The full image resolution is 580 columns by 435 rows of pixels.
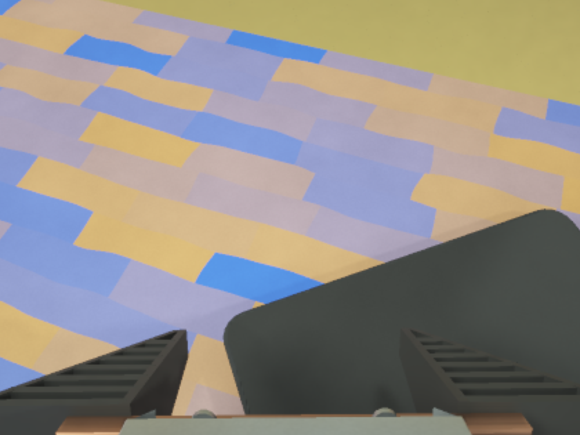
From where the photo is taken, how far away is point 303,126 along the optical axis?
25.3 cm

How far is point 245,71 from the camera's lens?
27.8cm

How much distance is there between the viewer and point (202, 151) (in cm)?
24.6

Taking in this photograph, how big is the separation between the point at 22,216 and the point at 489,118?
0.23m

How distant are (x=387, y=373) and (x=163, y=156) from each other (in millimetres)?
148

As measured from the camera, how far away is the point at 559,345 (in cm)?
17.6

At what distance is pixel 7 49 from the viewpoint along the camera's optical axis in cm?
29.6

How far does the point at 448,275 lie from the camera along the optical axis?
19.3 centimetres

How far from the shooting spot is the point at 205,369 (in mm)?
184

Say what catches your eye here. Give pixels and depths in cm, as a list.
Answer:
- phone (455, 294): 18.9 cm

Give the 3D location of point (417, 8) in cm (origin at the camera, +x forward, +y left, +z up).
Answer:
(136.5, -34.7, 56.4)

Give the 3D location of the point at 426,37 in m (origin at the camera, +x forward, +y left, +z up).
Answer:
(1.296, -0.352, 0.462)

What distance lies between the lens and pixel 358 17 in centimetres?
135.4

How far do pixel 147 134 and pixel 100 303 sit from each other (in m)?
0.09

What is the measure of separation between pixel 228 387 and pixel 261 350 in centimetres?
1.9
